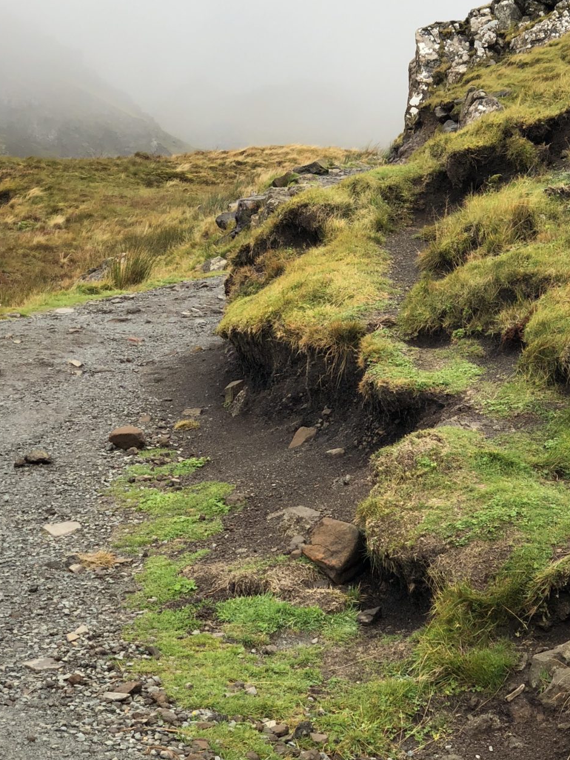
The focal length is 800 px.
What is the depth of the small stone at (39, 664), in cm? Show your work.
Opposite edges: (23, 666), (61, 662)
True size ≈ 31.1 cm
Apparent size = √((61 - 23)² + (666 - 662)²) = 38 px
Distance from the camera = focal length × true size / apparent size = 800 × 31.1 / 38 = 654.7 cm
